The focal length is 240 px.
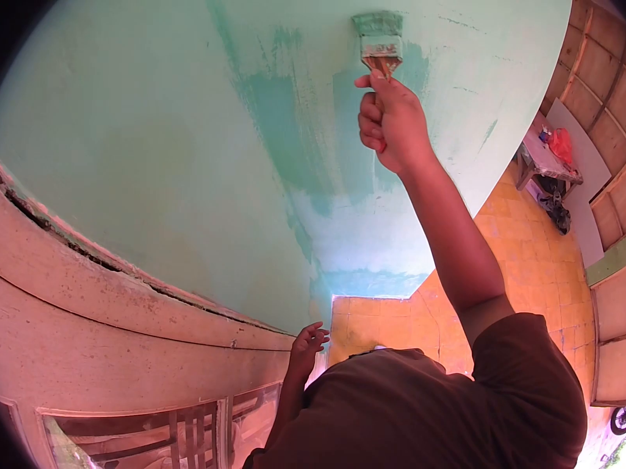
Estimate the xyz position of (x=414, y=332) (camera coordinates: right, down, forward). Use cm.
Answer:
(64.2, 62.5, 134.0)

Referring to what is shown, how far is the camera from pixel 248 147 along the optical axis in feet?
1.262

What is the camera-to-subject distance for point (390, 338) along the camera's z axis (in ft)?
4.439

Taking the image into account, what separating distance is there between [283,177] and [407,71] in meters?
0.351

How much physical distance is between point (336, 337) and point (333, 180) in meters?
1.156

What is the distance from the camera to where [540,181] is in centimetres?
176.6

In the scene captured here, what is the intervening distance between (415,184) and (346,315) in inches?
53.06

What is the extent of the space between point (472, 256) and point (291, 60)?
36.6cm

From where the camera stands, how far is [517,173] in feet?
5.275

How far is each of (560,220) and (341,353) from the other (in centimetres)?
227.8

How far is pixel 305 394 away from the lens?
43.7 centimetres

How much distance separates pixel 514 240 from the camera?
1470 mm

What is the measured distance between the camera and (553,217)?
135.5cm

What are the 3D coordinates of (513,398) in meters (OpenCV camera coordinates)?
(0.171, 0.142, 0.114)

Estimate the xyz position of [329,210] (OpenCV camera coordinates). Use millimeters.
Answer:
(45, -66, 647)

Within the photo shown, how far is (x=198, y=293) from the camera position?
267mm

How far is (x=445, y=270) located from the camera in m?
0.286
